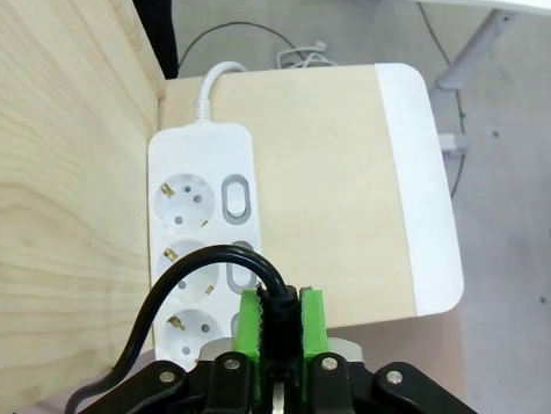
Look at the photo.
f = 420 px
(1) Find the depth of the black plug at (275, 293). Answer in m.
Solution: 0.131 metres.
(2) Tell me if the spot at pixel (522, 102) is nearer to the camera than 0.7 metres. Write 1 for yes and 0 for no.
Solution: 0
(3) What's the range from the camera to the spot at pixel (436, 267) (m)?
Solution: 0.287 metres.
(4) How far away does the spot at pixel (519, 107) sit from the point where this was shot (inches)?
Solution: 54.3 inches.
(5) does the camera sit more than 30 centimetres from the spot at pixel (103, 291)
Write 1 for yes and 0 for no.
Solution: 0
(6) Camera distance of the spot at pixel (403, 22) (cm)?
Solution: 143.9 centimetres.
